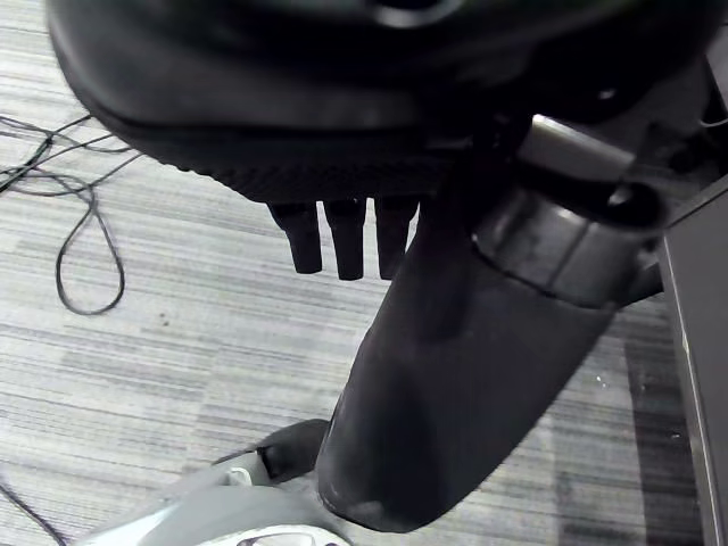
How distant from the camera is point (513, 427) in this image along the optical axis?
0.225 feet

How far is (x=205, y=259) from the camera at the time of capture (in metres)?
0.591

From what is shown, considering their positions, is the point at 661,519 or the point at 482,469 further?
the point at 661,519

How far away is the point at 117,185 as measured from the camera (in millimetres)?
614

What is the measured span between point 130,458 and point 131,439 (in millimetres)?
25

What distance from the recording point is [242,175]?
0.221 ft

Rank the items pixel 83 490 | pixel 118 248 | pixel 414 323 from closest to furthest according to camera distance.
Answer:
pixel 414 323, pixel 83 490, pixel 118 248

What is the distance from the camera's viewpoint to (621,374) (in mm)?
595

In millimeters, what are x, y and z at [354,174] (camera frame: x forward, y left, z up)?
(72, 5, 24)

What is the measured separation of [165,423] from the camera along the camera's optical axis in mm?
504

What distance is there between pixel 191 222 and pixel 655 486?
890 millimetres

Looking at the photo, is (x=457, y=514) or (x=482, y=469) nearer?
(x=482, y=469)

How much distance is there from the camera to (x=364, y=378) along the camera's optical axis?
0.279 feet

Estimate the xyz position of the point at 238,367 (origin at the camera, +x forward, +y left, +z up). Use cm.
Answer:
(54.1, 22.2, -12.3)

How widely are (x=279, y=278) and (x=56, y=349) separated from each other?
339mm

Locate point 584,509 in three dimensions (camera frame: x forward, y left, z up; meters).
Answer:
(0.541, -0.321, -0.343)

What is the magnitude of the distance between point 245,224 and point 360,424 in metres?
0.606

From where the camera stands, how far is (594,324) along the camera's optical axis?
55 millimetres

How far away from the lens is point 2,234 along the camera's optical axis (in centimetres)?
55.6

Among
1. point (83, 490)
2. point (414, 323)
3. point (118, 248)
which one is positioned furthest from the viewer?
point (118, 248)

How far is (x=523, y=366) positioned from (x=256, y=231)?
625mm

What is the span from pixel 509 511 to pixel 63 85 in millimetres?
1117

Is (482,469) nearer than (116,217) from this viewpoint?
Yes
